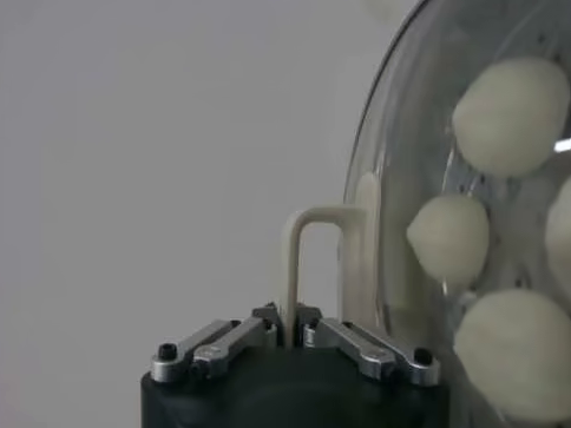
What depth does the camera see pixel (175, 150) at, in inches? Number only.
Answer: 22.5
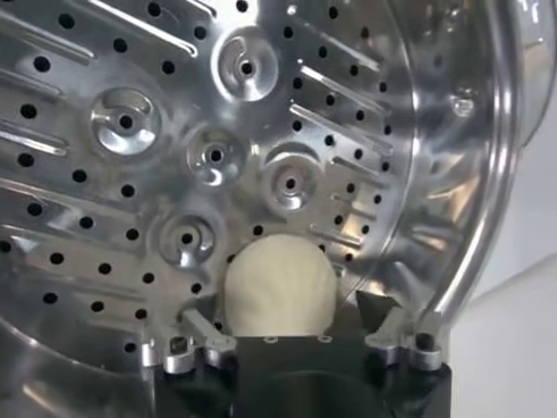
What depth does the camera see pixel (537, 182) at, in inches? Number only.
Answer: 21.3
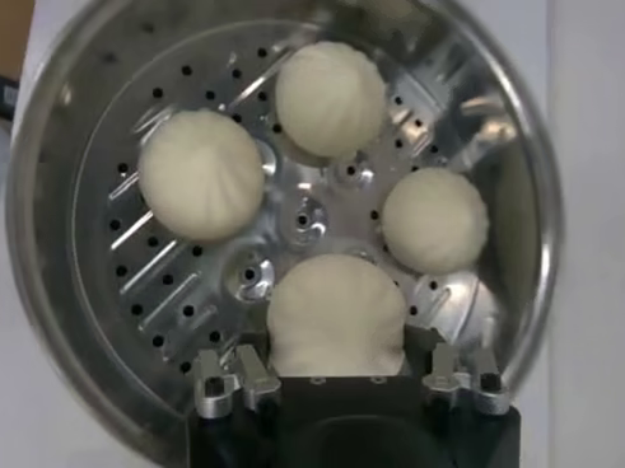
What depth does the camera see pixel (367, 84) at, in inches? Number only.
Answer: 9.9
